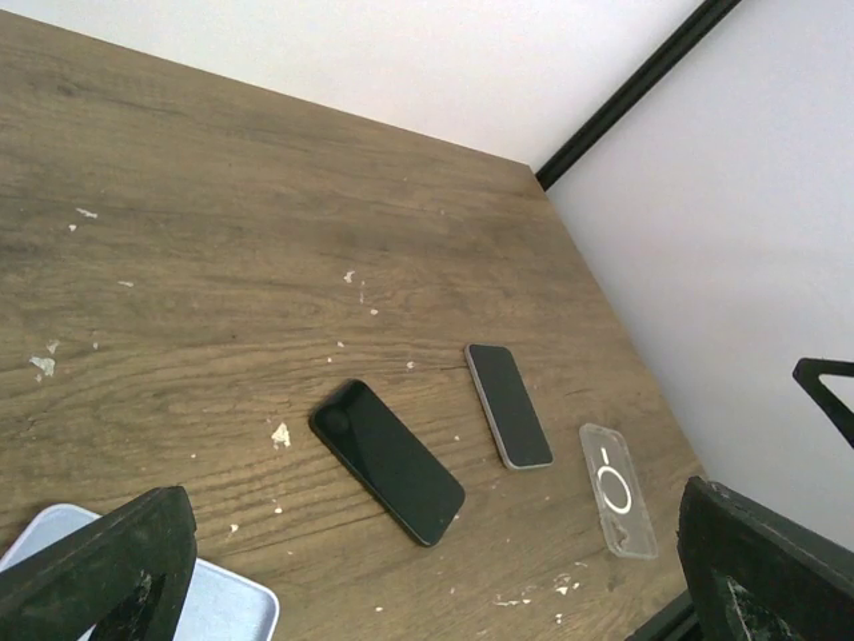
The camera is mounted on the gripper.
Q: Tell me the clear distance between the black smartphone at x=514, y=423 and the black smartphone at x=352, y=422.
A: 3.0 in
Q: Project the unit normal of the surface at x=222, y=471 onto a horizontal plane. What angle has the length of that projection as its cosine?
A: 90°
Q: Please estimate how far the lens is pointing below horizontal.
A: 40°
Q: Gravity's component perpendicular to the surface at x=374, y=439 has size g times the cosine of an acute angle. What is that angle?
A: 0°
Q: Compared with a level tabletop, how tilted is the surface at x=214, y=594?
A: 2°
